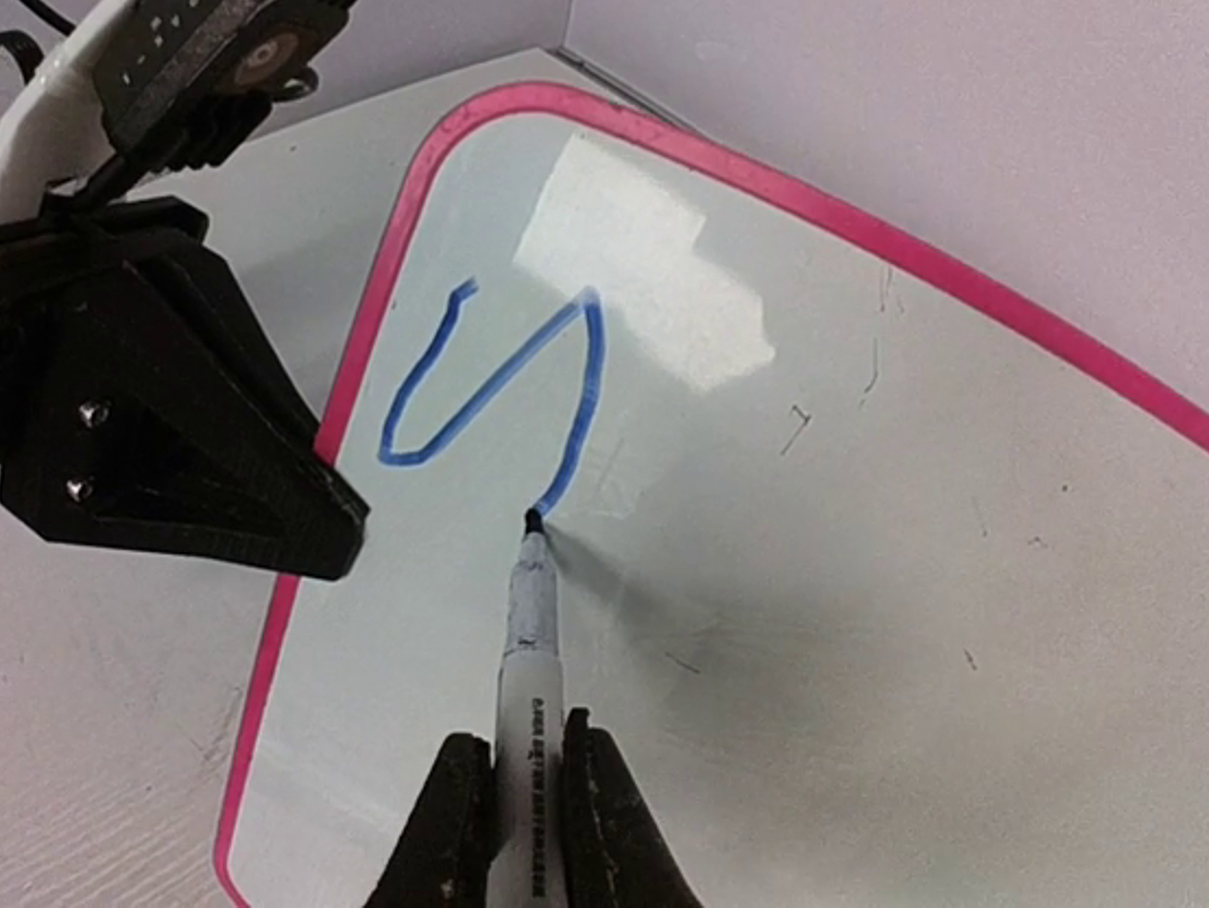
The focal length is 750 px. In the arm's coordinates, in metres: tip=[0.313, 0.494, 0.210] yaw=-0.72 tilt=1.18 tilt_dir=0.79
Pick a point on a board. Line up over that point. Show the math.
Board: at (895, 542)
Where the gripper would land: (539, 760)
Gap right in the image ≈ 0.062 m
Gap up in the image ≈ 0.033 m
Image right, in the arm's axes = (cos(yaw), sin(yaw)) = (cos(-0.72), sin(-0.72)) = (0.752, -0.659)
Image up, in the arm's axes = (-sin(yaw), cos(yaw)) = (0.659, 0.752)
Move = gap right · image right + gap up · image up = 0.062 · (0.752, -0.659) + 0.033 · (0.659, 0.752) = (0.068, -0.016) m
Goal = tip + move = (0.313, 0.494) + (0.068, -0.016) = (0.381, 0.478) m
Length of the move = √(0.068² + (-0.016)²) = 0.070 m
Lined up before moving (within 0.02 m)? 0.070 ≥ 0.02, so no
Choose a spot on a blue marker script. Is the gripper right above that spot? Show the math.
Blue marker script: at (585, 306)
Where the gripper would land: (539, 760)
Gap right in the image ≈ 0.008 m
Gap up in the image ≈ 0.072 m
Image right, in the arm's axes = (cos(yaw), sin(yaw)) = (cos(-0.72), sin(-0.72)) = (0.752, -0.659)
Image up, in the arm's axes = (-sin(yaw), cos(yaw)) = (0.659, 0.752)
Move = gap right · image right + gap up · image up = 0.008 · (0.752, -0.659) + 0.072 · (0.659, 0.752) = (0.053, 0.049) m
Goal = tip + move = (0.313, 0.494) + (0.053, 0.049) = (0.366, 0.543) m
Length of the move = √(0.053² + 0.049²) = 0.072 m
Lined up (within 0.02 m)? 0.072 ≥ 0.02, so no
